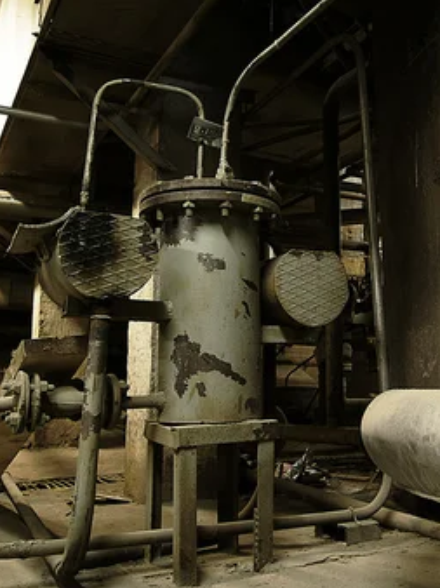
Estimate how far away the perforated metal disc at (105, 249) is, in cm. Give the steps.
Opposite edges: (53, 255), (156, 255)
Physical span ≈ 31.2 cm
Apparent span = 156 - 53 = 103 px
Focal length ≈ 600 px
Depth = focal length · physical span / apparent span = 600 · 31.2 / 103 = 181.7 cm
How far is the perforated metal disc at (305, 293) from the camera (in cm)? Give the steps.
Opposite edges: (272, 288), (349, 288)
Physical span ≈ 26.5 cm
Apparent span = 349 - 272 = 77 px
Depth = focal length · physical span / apparent span = 600 · 26.5 / 77 = 206.5 cm
